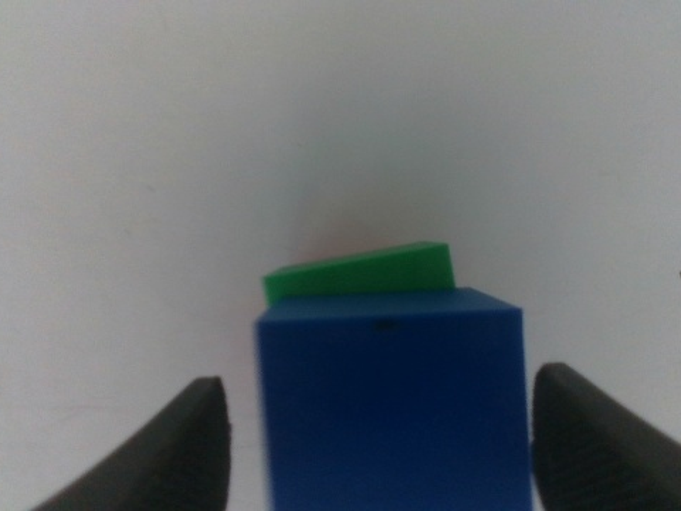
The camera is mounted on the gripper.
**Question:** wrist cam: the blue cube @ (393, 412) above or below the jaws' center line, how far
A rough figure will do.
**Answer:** 5 millimeters up

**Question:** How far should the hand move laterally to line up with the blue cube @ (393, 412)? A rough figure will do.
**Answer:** 1 millimeter to the right

